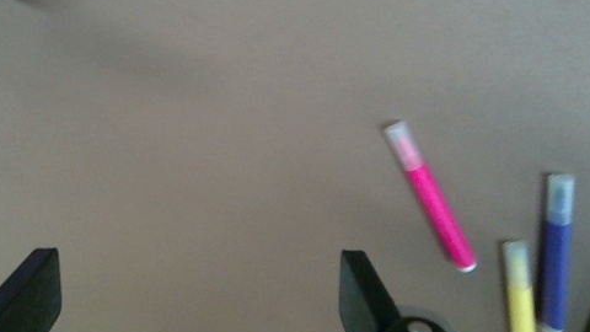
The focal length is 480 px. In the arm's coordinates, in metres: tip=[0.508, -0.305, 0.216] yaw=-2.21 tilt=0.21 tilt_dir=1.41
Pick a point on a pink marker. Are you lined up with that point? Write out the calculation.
Pink marker: pixel (419, 175)
Where the gripper would land: (269, 126)
Gap right in the picture ≈ 0.115 m
Gap up in the picture ≈ -0.034 m
Picture right, in the arm's axes = (cos(yaw), sin(yaw)) = (cos(-2.21), sin(-2.21)) = (-0.597, -0.803)
Picture up, in the arm's axes = (-sin(yaw), cos(yaw)) = (0.803, -0.597)
Move = gap right × picture right + gap up × picture up = 0.115 × (-0.597, -0.803) + (-0.034) × (0.803, -0.597) = (-0.096, -0.072) m
New position = tip + move = (0.508, -0.305) + (-0.096, -0.072) = (0.412, -0.377) m
Distance to move = √((-0.096)² + (-0.072)²) = 0.120 m
Lined up (within 0.02 m)? 0.120 ≥ 0.02, so no
